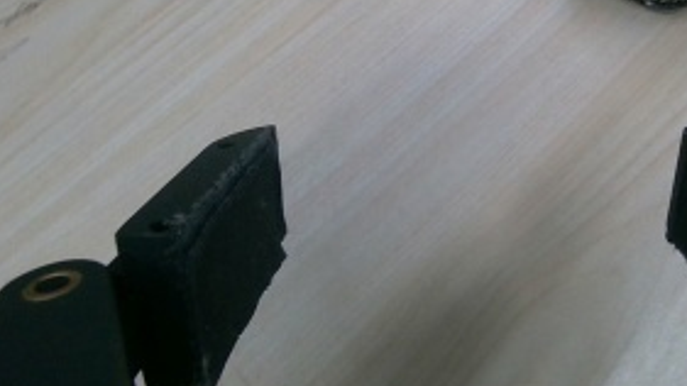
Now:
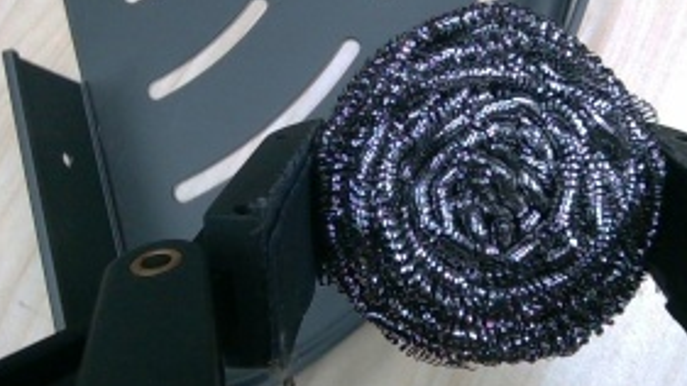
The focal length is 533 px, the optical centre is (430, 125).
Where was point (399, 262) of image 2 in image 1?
moved
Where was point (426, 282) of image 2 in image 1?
moved
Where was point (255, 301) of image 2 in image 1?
on the gripper
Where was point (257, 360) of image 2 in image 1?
on the gripper
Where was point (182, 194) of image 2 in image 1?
out of view
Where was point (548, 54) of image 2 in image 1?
out of view
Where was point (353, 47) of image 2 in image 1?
out of view
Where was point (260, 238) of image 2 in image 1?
on the gripper
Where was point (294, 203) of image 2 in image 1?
on the gripper
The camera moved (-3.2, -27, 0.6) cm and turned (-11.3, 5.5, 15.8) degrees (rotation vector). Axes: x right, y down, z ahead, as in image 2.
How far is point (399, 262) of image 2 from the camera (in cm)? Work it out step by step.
In image 1: it moved, so can't triangulate
Depth by eye ≈ 8.1 cm
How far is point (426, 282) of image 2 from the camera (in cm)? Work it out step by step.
In image 1: it moved, so can't triangulate
Depth by eye ≈ 8.1 cm
